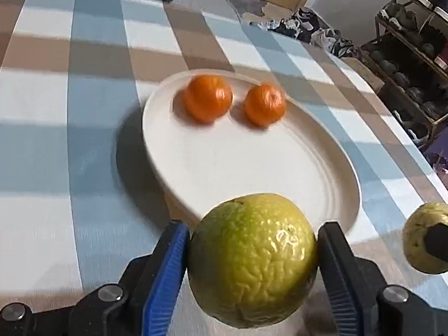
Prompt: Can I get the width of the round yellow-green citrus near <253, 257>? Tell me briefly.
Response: For the round yellow-green citrus near <253, 257>, the width is 0.046m.

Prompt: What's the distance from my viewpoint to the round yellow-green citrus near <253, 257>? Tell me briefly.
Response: The camera sees the round yellow-green citrus near <253, 257> at a depth of 0.103m.

